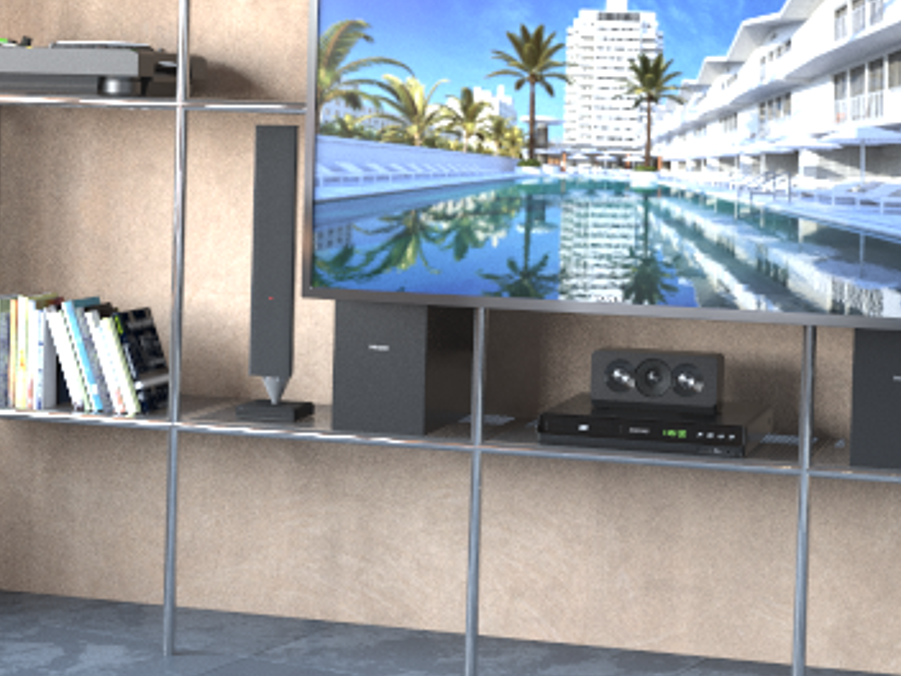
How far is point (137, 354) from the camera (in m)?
4.168
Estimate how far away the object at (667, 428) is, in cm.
398.5
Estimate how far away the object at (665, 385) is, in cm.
397.8
